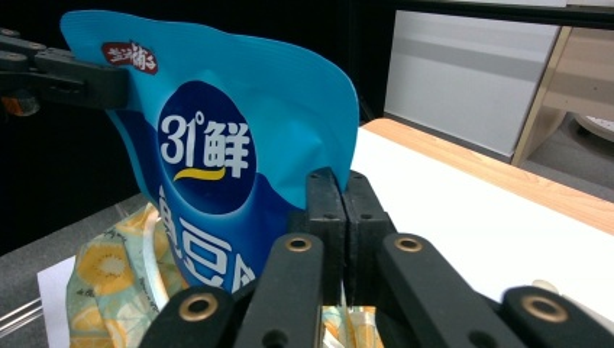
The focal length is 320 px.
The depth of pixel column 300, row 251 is 6.7 centimeters.
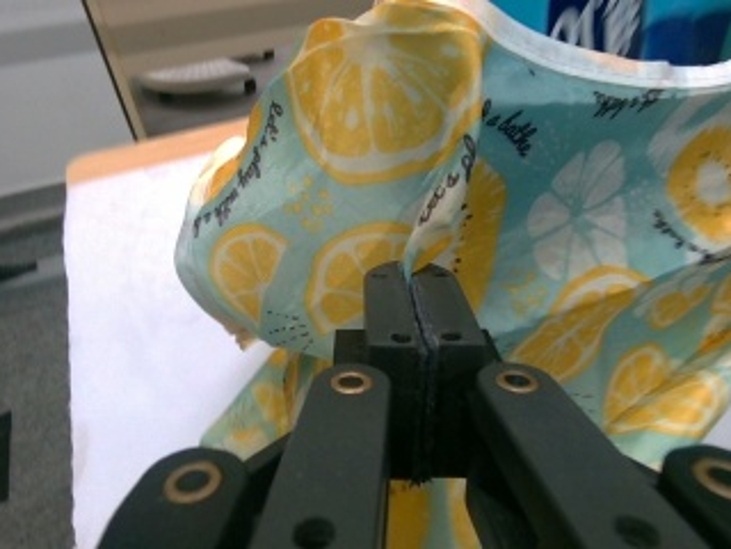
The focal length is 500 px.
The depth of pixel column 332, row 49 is 11.3 centimeters.
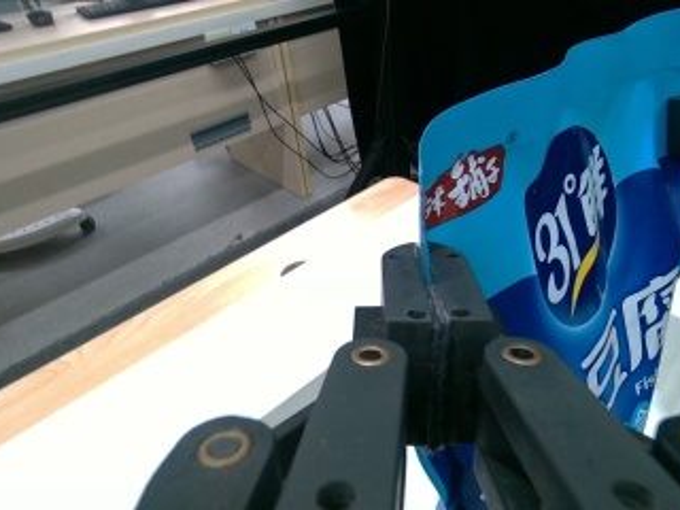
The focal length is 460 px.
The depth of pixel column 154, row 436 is 38.8 centimeters.
